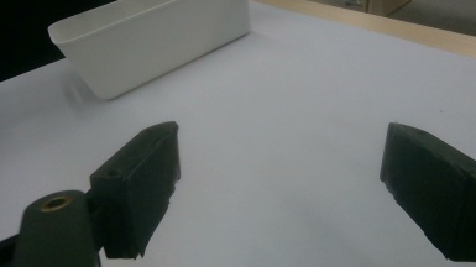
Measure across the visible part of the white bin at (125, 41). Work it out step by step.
Physical span ≈ 25.7 cm
Edge pixels: (72, 64), (246, 3)
Span in pixels = sqrt((246 - 72)^2 + (64 - 3)^2) = 184 px
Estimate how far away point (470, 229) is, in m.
0.065
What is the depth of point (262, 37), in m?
0.444
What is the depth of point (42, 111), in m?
0.378
